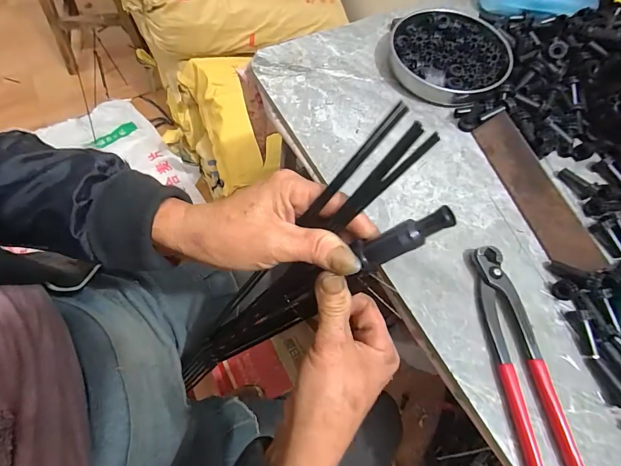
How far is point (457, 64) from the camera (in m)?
0.407
